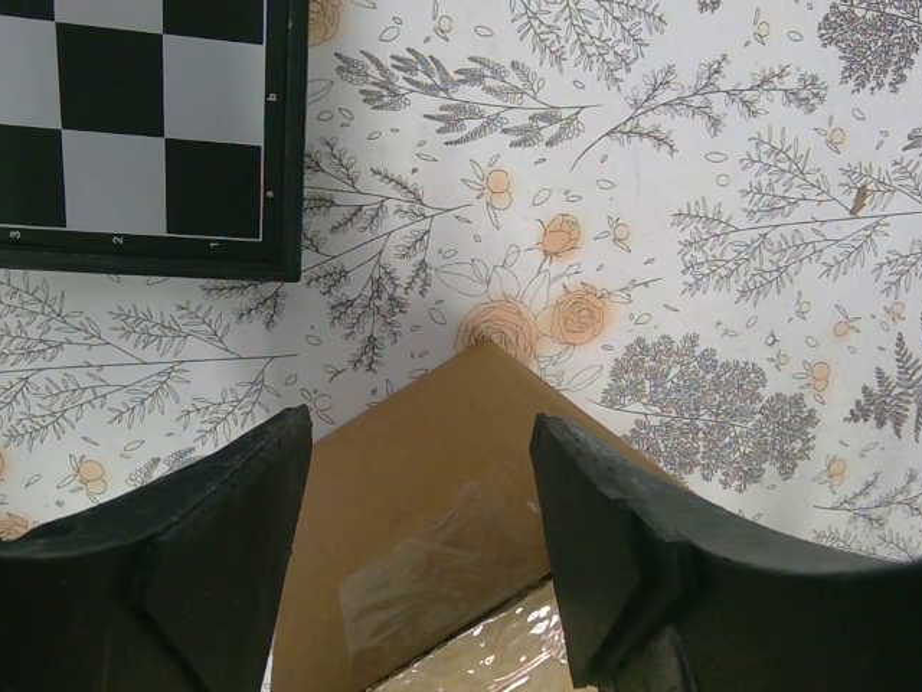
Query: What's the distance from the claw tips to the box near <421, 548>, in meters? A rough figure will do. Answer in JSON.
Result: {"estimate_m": 0.04}
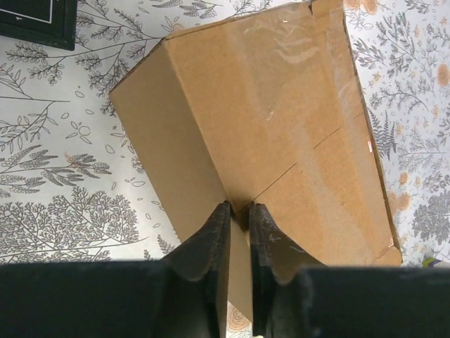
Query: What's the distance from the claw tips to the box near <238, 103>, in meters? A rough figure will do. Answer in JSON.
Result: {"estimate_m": 0.05}
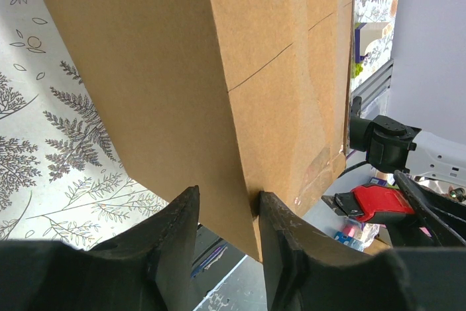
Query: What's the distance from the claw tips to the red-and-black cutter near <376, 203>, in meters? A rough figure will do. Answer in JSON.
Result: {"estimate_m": 0.13}
